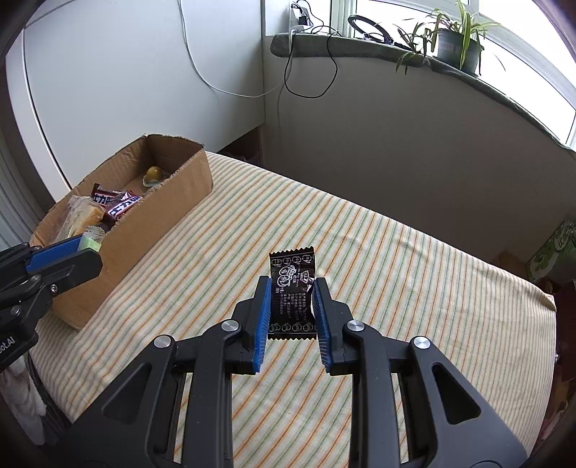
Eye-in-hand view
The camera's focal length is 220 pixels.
<question>Need the farther of the black snack packet seen at <292, 295> and point <119, 353> from the camera. Return JSON.</question>
<answer>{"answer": "point <119, 353>"}</answer>
<question>Looking at this photo, what's the depth of the striped cloth seen at <396, 288>, in centimeters? Return JSON.</question>
<answer>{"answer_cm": 18.8}</answer>
<question>Quick one: depth of point <219, 338>, in centimeters? Return JSON.</question>
<answer>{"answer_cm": 6.9}</answer>
<question>Work out which of point <240, 337> and point <411, 69> is closer to the camera. Return JSON.</question>
<answer>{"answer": "point <240, 337>"}</answer>
